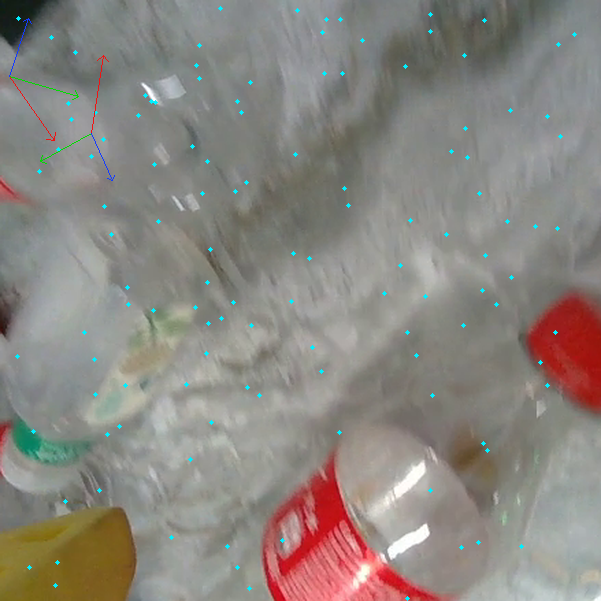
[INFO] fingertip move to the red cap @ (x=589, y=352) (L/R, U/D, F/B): right 0.056m, up 0.008m, forward 0.052m
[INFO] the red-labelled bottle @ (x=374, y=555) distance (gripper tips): 0.061m
